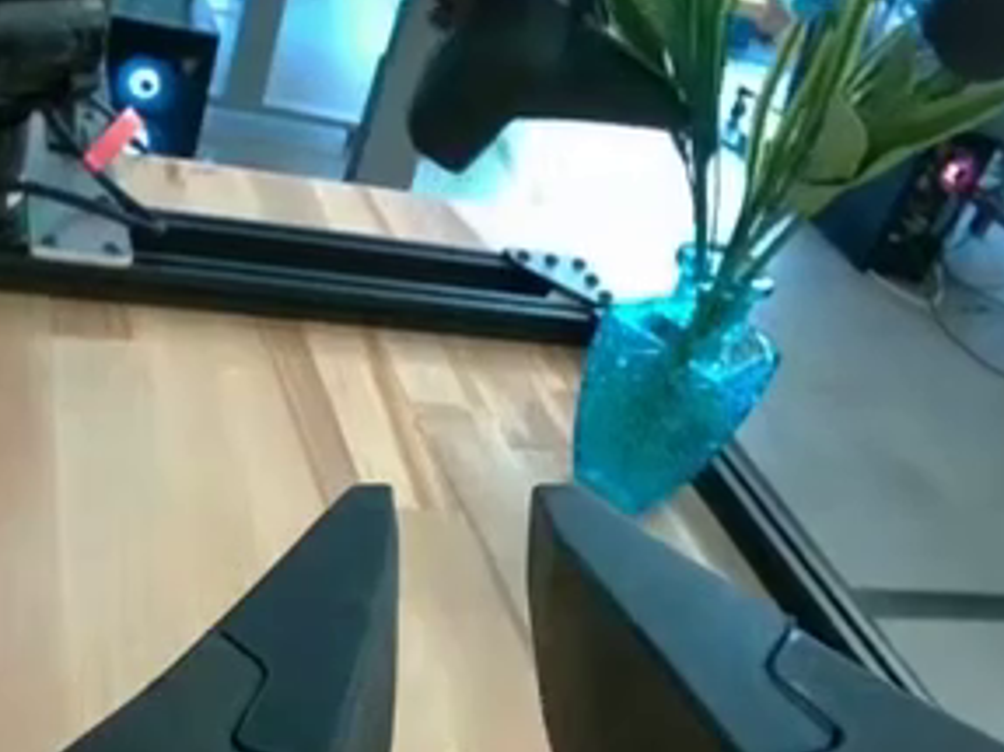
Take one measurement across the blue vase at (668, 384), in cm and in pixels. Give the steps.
Real size ≈ 7.5 cm
Opposite edges: (595, 335), (734, 428)
Apparent size = √((734 − 595)² + (428 − 335)²) = 167 px
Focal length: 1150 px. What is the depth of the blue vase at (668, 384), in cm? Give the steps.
Depth = focal length × real size ÷ apparent size = 1150 × 7.5 ÷ 167 = 51.6 cm
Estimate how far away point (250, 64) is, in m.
2.827
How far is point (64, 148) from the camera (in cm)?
58.4
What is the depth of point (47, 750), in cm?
35.6
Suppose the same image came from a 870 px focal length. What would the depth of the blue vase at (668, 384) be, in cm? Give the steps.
Depth = focal length × real size ÷ apparent size = 870 × 7.5 ÷ 167 = 39.1 cm
